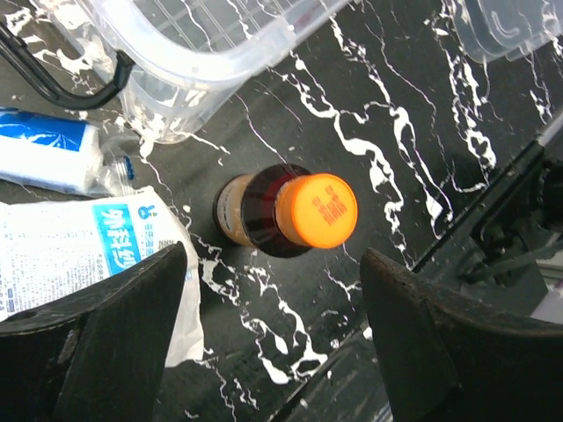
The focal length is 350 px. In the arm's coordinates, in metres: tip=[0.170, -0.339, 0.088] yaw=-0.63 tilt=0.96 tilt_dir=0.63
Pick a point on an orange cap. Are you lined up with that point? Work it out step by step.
Orange cap: pixel (315, 206)
Spot straight below the gripper: (265, 255)
Error right in the image ≈ 0.005 m
Error up in the image ≈ 0.021 m
Image right, in the arm's axes = (cos(yaw), sin(yaw)) = (cos(-0.63), sin(-0.63)) = (0.808, -0.589)
Image up, in the arm's axes = (-sin(yaw), cos(yaw)) = (0.589, 0.808)
Move = error right × image right + error up × image up = 0.005 × (0.808, -0.589) + 0.021 × (0.589, 0.808) = (0.016, 0.014) m
Goal = tip + move = (0.170, -0.339) + (0.016, 0.014) = (0.186, -0.325) m
Length of the move = √(0.016² + 0.014²) = 0.021 m
Lined up (within 0.02 m)? 0.021 ≥ 0.02, so no
